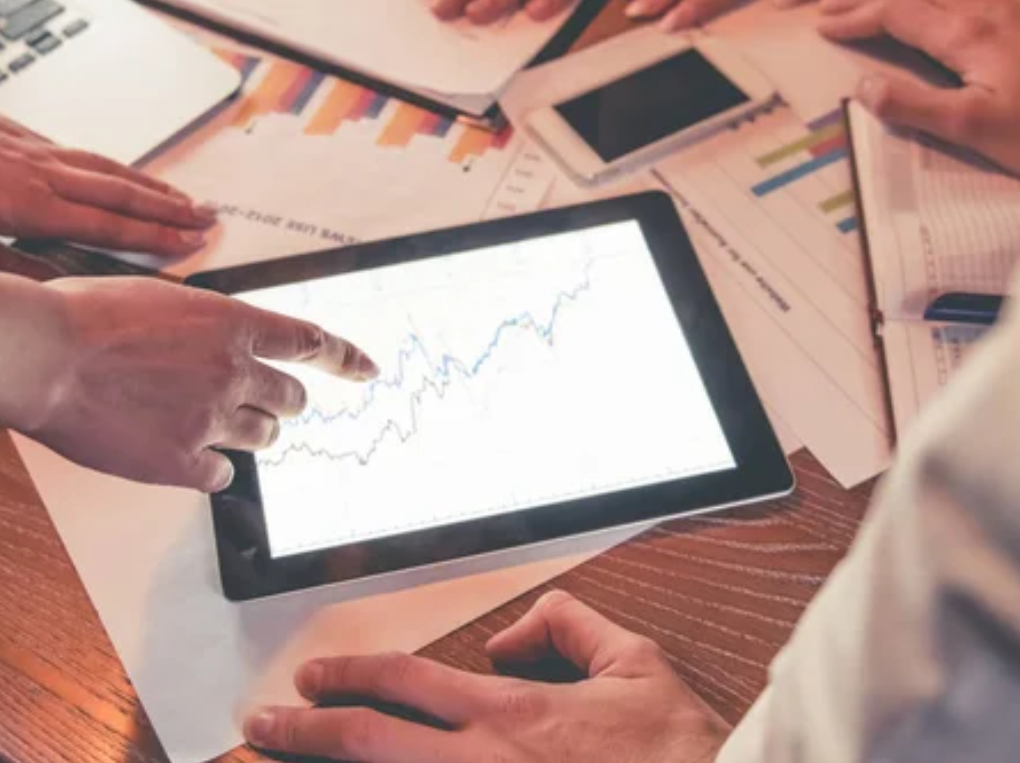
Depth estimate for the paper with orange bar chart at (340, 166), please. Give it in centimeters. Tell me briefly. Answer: 75cm, roughly.
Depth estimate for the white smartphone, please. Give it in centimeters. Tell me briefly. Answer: 75cm, roughly.
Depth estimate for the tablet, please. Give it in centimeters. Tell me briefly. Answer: 65cm, roughly.
